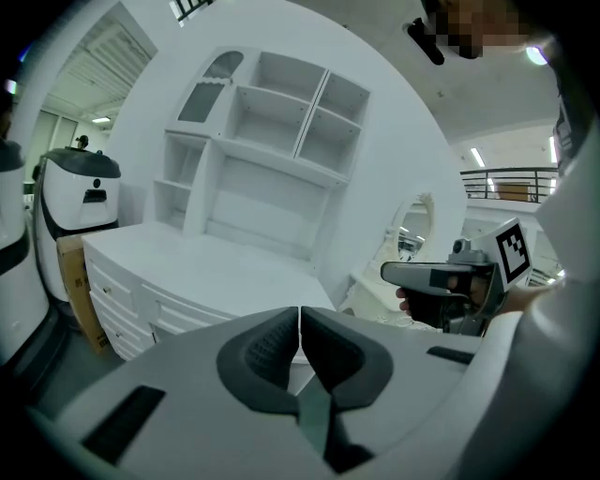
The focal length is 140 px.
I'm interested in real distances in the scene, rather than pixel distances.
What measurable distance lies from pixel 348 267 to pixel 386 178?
779 mm

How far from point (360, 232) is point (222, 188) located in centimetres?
101.6

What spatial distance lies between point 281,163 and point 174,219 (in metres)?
0.777

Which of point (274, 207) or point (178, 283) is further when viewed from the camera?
point (274, 207)

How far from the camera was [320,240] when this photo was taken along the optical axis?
2.878 feet

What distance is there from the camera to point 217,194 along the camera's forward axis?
0.817 m

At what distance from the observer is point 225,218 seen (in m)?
0.851

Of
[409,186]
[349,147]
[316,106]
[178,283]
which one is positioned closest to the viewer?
[178,283]

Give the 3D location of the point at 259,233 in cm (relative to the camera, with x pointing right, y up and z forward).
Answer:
(-25.6, 2.6, 90.2)

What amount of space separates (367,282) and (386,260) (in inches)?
12.37

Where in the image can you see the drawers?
(121, 299)

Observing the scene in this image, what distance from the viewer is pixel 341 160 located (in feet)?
2.685

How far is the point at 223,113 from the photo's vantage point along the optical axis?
0.539 m

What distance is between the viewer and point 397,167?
977mm

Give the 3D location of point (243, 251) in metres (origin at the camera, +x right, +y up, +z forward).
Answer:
(-0.312, -0.078, 0.769)

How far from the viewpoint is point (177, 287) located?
319 millimetres

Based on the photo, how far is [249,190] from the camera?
0.849m

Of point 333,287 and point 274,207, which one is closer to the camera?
point 274,207
